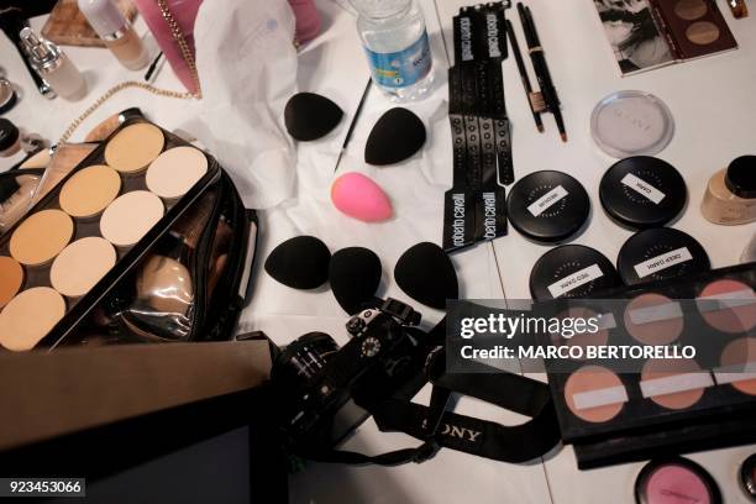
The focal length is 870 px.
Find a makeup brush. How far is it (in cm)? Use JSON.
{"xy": [526, 79], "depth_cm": 79.8}
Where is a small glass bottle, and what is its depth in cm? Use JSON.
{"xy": [53, 66], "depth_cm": 90.3}
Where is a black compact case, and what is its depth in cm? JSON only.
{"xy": [549, 206], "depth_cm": 72.9}
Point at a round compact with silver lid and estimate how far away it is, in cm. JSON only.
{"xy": [631, 124], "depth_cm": 75.3}
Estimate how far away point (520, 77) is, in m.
0.807
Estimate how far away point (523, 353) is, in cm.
68.9
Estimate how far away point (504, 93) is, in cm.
80.4
